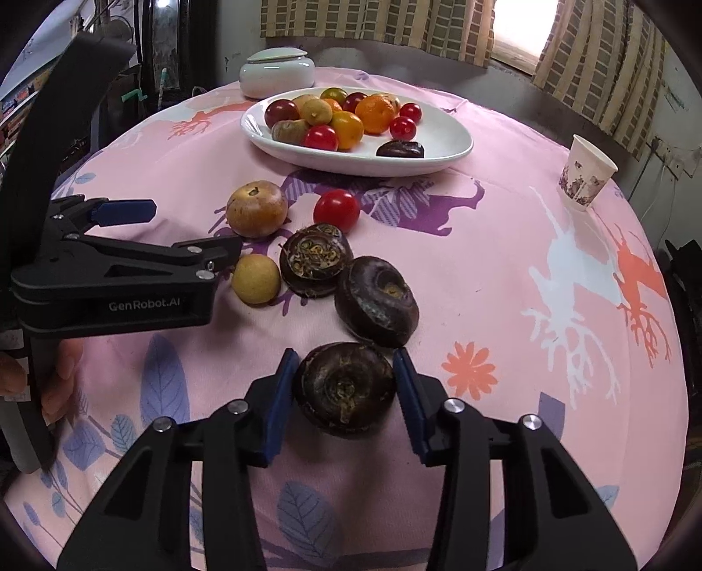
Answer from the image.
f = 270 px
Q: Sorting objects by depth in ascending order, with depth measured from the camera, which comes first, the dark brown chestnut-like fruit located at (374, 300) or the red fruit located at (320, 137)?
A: the dark brown chestnut-like fruit
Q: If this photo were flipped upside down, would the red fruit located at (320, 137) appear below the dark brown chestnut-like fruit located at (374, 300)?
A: yes
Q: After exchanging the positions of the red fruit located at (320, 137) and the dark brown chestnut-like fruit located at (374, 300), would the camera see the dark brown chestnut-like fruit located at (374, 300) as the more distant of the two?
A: yes
